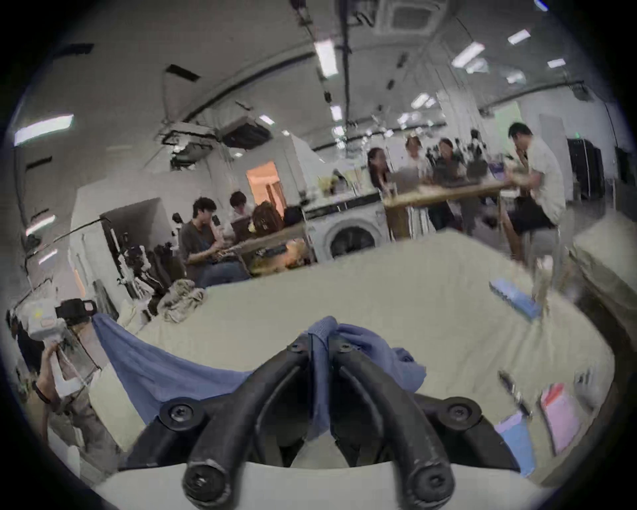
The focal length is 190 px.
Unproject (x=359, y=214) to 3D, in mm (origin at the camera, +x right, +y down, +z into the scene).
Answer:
(292, -293, 1309)

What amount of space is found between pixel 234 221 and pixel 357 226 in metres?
1.230

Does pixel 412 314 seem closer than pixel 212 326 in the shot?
Yes

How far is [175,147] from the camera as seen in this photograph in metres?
3.831

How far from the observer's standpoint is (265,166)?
580.3 centimetres

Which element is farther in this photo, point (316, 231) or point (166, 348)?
point (316, 231)

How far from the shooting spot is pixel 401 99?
517.3 cm

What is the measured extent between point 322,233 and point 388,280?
0.799 meters

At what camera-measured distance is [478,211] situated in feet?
5.150

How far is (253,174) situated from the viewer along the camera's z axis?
5930 millimetres

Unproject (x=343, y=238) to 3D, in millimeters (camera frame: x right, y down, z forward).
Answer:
(192, -126, 1408)

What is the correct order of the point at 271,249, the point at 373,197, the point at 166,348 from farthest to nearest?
the point at 271,249 > the point at 373,197 > the point at 166,348

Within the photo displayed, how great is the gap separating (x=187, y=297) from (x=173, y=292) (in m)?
0.130

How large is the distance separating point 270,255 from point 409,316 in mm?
1820

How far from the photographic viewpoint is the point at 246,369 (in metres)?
0.457

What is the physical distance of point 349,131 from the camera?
6.230m

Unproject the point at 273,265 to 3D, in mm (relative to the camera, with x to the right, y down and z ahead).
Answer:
(-426, 93, 1761)

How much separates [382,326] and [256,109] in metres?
7.694

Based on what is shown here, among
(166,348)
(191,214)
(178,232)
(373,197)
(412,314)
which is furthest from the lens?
(191,214)

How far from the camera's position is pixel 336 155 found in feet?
22.079

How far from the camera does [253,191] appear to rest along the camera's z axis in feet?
20.204

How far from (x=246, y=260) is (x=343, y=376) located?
2106 mm

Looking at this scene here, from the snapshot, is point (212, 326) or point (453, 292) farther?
point (212, 326)
